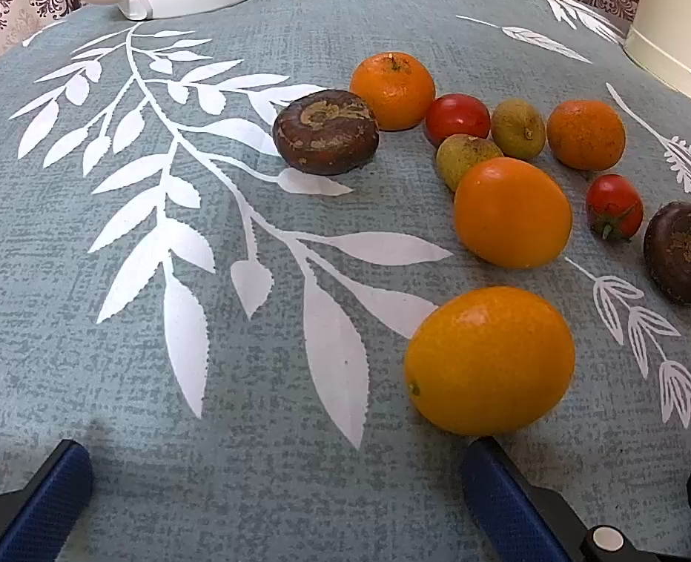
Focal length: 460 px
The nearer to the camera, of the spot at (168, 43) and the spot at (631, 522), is the spot at (631, 522).
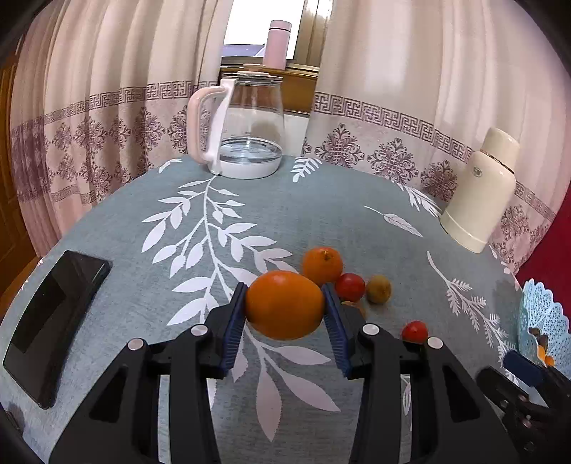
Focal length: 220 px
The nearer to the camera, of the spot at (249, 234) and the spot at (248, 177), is the spot at (249, 234).
